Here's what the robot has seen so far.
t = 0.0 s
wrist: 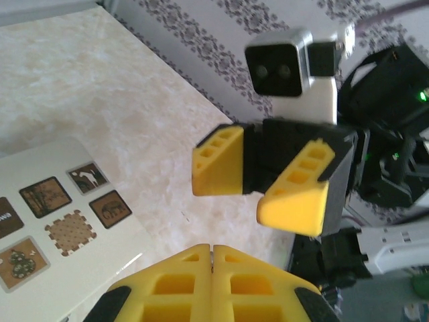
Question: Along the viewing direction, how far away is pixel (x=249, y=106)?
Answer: 726mm.

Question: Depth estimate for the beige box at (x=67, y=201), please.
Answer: 296mm.

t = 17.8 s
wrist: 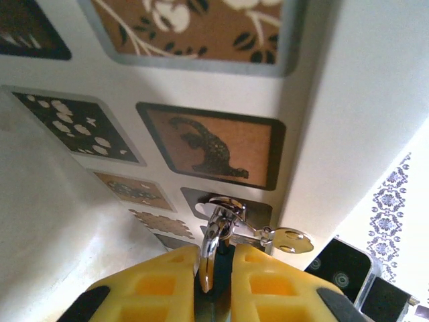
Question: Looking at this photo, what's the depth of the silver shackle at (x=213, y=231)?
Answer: 78mm.

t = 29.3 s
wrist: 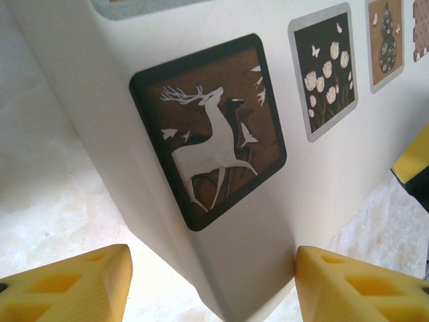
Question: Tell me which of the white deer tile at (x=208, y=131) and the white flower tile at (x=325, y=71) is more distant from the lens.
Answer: The white flower tile.

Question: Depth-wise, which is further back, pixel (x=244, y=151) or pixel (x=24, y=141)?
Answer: Pixel (x=24, y=141).

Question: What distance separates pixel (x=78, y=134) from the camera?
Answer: 121mm.

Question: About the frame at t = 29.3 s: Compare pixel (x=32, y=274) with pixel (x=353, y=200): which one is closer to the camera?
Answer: Pixel (x=32, y=274).

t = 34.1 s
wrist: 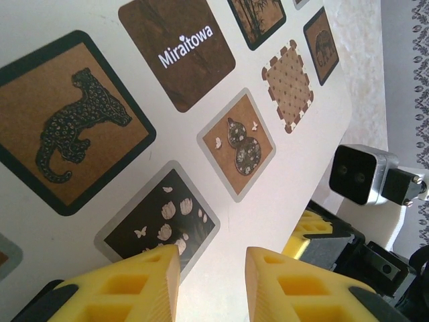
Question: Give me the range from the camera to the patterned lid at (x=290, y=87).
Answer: 143mm.

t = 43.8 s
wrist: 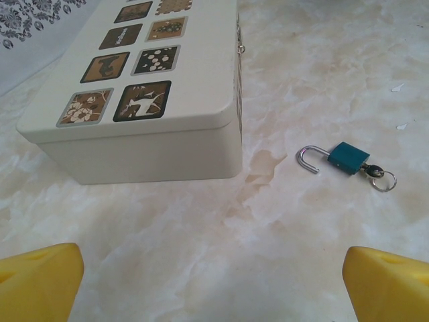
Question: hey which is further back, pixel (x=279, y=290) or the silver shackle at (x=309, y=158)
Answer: The silver shackle at (x=309, y=158).

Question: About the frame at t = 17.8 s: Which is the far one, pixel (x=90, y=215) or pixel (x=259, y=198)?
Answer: Pixel (x=90, y=215).

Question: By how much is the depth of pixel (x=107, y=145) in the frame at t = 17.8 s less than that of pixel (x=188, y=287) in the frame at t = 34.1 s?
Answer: 26mm.

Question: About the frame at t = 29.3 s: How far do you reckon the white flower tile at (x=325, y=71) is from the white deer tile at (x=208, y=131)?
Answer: 54mm.

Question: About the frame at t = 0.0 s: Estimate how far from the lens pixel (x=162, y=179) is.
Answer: 485mm.

